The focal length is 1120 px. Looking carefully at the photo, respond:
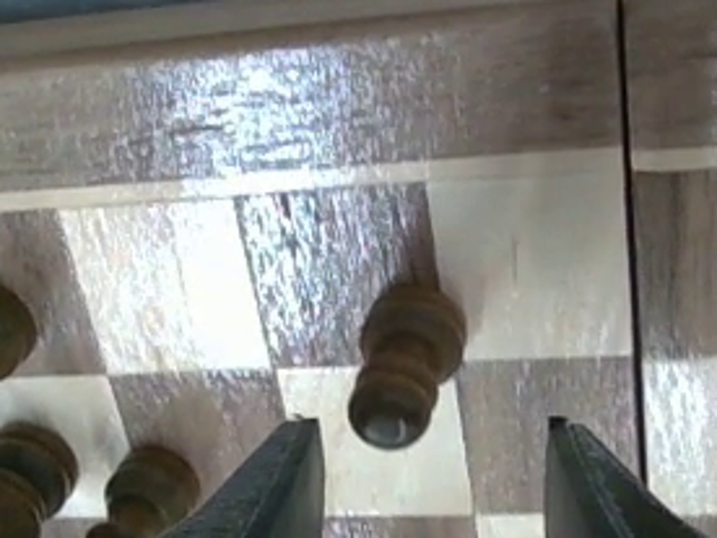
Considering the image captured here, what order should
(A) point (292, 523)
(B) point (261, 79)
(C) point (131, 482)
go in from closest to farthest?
(A) point (292, 523), (B) point (261, 79), (C) point (131, 482)

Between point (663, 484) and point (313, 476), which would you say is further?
point (663, 484)

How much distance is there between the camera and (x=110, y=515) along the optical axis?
7.39 inches

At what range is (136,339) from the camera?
0.616 ft

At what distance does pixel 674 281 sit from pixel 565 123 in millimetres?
29

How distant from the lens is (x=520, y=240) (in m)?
0.165

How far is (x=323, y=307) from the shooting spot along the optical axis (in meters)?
0.177

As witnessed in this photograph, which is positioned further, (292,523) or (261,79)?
(261,79)

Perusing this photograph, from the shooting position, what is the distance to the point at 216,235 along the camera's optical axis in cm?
17.5

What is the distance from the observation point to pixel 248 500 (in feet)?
0.369

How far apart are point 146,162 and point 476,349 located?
0.190 feet

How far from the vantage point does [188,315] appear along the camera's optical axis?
0.183 metres

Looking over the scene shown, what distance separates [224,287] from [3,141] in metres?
0.040

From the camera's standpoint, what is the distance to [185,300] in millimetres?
182

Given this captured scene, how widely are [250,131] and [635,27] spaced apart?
5.7 centimetres

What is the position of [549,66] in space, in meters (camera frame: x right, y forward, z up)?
(0.026, 0.152, 0.028)

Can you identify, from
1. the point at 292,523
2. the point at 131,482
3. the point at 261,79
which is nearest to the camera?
the point at 292,523

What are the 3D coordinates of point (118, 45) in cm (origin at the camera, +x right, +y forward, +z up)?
(-3.4, 16.7, 3.2)

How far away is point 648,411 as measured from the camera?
0.174m

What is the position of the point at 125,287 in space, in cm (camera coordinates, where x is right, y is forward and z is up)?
(-3.7, 18.3, -0.3)

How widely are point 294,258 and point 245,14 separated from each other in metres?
0.037

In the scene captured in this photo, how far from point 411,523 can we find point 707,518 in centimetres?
5.0
